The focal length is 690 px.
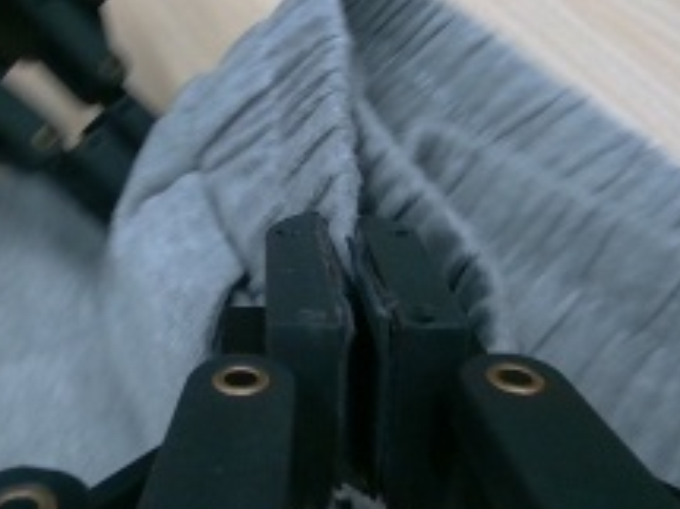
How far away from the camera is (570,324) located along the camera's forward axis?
18.2cm

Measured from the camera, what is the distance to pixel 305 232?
0.347 ft

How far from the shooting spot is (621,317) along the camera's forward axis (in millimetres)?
181

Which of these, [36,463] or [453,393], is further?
[36,463]

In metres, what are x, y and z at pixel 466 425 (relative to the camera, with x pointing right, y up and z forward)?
(0.012, -0.017, 0.071)

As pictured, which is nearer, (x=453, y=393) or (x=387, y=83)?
(x=453, y=393)

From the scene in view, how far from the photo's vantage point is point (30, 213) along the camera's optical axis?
8.18 inches

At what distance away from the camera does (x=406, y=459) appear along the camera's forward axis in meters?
0.081

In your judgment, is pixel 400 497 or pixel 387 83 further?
pixel 387 83

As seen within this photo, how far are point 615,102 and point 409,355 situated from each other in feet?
0.590

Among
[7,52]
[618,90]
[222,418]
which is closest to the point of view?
[222,418]

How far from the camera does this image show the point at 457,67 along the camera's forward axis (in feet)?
0.636

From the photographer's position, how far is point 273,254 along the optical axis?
95 mm

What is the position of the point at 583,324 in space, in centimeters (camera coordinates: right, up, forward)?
(6.1, -1.7, 18.2)

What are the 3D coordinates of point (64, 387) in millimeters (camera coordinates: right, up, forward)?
(-75, -36, 182)

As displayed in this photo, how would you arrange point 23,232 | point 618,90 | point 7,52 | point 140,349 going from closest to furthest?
point 140,349, point 7,52, point 23,232, point 618,90

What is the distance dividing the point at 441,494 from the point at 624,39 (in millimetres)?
207

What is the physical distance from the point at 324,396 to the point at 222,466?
2.2cm

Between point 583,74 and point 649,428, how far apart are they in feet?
0.389

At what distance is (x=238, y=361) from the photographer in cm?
7.4

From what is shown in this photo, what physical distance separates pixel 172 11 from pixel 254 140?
120 millimetres

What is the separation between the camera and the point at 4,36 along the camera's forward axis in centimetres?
17.9

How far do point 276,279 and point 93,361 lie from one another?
0.386 ft
